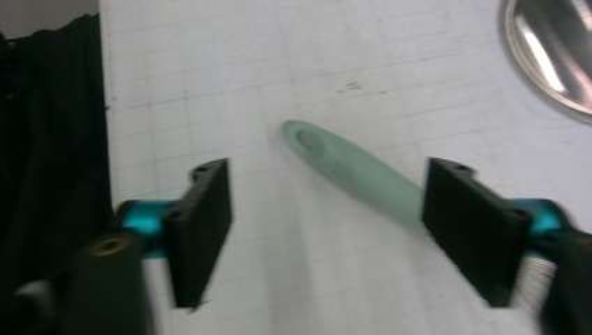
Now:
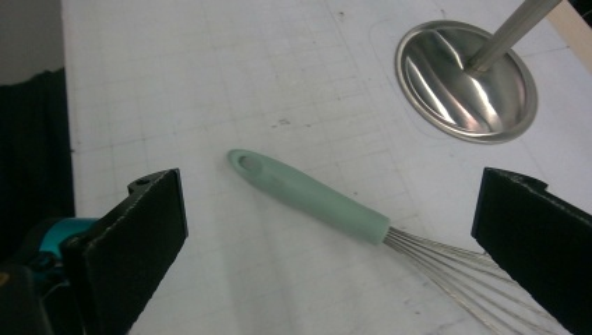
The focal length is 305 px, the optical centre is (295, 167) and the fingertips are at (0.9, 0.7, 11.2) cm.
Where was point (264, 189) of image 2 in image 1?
[324, 172]
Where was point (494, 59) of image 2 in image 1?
out of view
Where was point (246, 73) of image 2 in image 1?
[309, 21]
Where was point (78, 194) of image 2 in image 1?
[114, 159]
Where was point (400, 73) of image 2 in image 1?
[506, 28]
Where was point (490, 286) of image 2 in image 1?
out of view
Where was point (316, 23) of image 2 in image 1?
out of view
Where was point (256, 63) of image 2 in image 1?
[321, 9]
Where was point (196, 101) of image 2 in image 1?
[247, 54]
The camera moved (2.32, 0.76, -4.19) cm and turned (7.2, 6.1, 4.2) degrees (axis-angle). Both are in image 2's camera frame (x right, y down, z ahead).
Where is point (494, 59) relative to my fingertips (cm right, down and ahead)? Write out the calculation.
Match in image 1: out of view, so can't triangulate
Depth by eye: about 27.3 cm
Right of the camera: about 18.1 cm
Down from the camera: about -9.8 cm
Offset = (right, down, depth) - fingertips = (18.1, -9.8, 27.3) - (0.9, 0.7, 11.2) = (17.2, -10.5, 16.1) cm
Would the fingertips close on that exact spot? no
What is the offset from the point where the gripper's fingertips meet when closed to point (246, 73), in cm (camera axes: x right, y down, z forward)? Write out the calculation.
Match in image 1: (309, 21)
Lens distortion: small
With the camera's turn undone = (309, 21) rotated by (-7.2, -6.1, -4.2) degrees = (268, 66)
Parallax in x = 268 - 246 = 22 px
Pixels from centre = 268 - 295 = -27 px
Depth = (focal length * move right - pixels from centre * move ahead) / parallax = (305 * 2.32 - (-27) * (-4.19)) / 22 = (707.6 - 113.13) / 22 = 594.47 / 22 = 27.0 cm
Right of the camera = (x - centre x) * depth / focal length = (246 - 295) * 27.0 / 305 = -4.3 cm
Down from the camera = (y - centre y) * depth / focal length = (73 - 167) * 27.0 / 305 = -8.3 cm
Offset = (right, down, depth) - fingertips = (-4.3, -8.3, 27.0) - (0.9, 0.7, 11.2) = (-5.2, -9.0, 15.8) cm
Would the fingertips close on that exact spot? no
